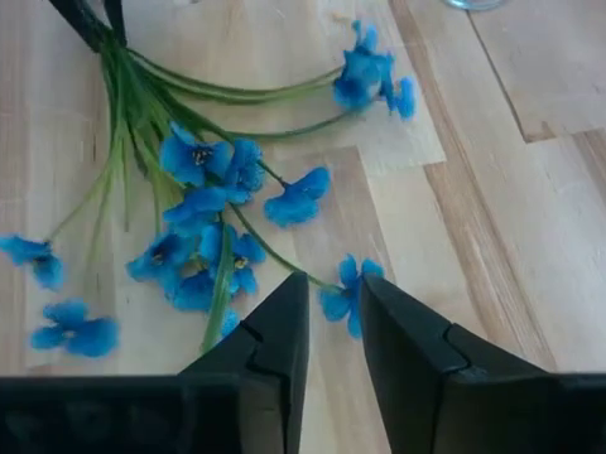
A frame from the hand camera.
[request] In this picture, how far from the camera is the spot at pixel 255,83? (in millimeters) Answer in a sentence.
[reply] I'd say 234 mm.
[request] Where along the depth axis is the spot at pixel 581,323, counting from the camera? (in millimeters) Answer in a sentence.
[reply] The depth is 185 mm.
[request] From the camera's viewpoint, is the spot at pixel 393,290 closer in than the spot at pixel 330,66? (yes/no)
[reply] Yes.
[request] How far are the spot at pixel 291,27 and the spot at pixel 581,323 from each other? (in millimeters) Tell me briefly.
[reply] Roughly 221 mm in a straight line.
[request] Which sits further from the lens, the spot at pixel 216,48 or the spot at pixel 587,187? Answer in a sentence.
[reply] The spot at pixel 216,48 is the farther one.
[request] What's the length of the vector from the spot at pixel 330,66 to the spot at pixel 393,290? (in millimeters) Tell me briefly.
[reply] About 180 mm.
